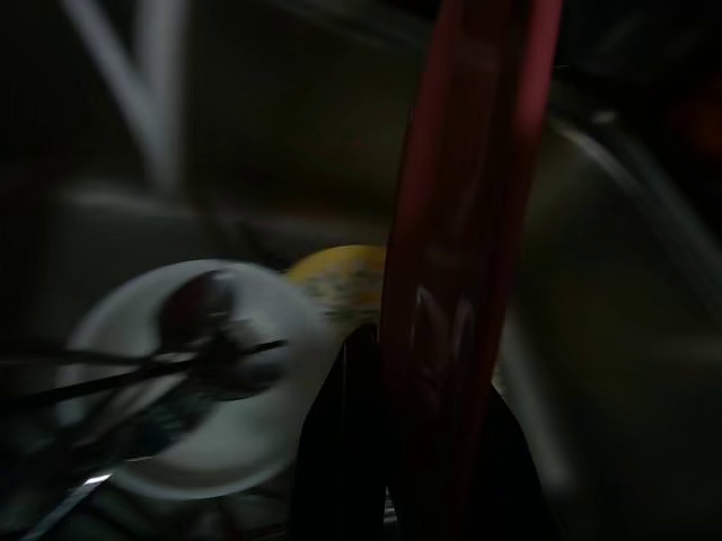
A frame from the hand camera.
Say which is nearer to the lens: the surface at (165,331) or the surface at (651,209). surface at (165,331)
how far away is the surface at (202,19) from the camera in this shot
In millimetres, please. 249
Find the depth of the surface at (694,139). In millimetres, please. 385
